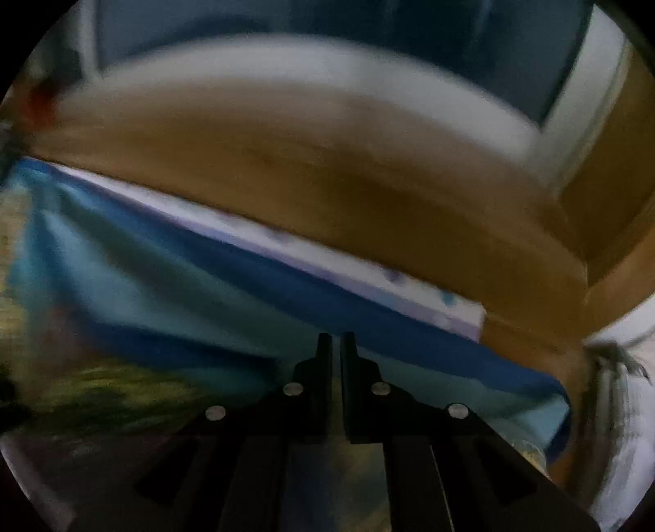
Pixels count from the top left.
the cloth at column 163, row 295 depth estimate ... 5.1 inches
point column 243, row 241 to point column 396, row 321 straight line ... 4.1 inches
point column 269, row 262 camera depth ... 5.8 inches
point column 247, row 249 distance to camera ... 5.9 inches
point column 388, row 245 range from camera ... 5.9 inches
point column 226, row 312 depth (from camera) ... 5.2 inches
